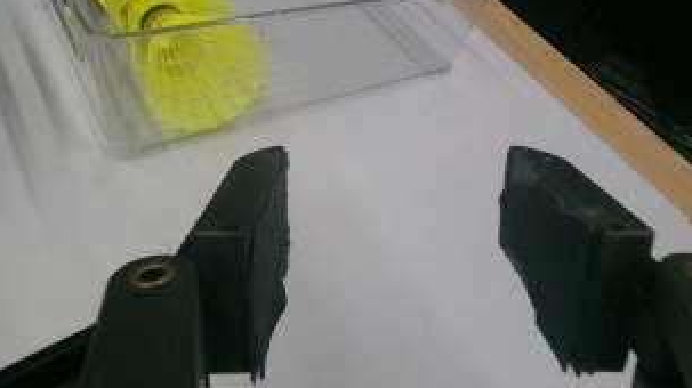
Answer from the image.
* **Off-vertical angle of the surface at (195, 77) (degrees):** 3 deg
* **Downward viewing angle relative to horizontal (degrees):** 50 deg
